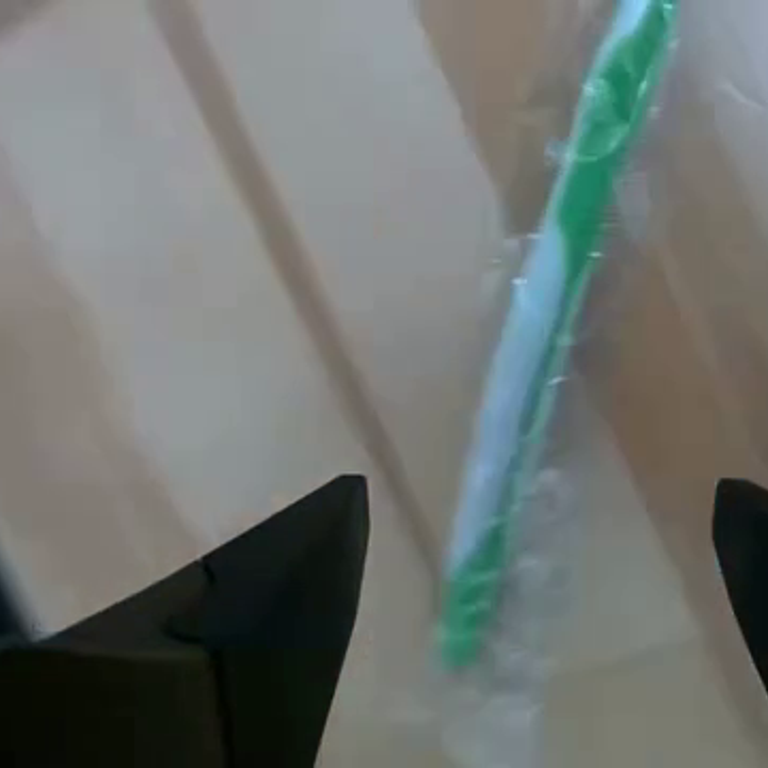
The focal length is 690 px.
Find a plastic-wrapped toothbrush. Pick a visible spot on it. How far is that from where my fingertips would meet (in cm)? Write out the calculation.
Where the fingertips would meet: pixel (542, 505), depth ≈ 10.9 cm
Plastic-wrapped toothbrush: pixel (615, 94), depth ≈ 10.7 cm
Ahead = object depth - fingertip depth = 10.7 - 10.9 = -0.2 cm
Right of the fingertips ≈ 1.1 cm
Down from the fingertips ≈ -6.4 cm
Distance = √(ahead² + right² + down²) = √((-0.2)² + 1.1² + (-6.4)²) = 6.5 cm
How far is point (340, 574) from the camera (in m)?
0.091
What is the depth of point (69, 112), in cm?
13.6
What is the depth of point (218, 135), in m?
0.129
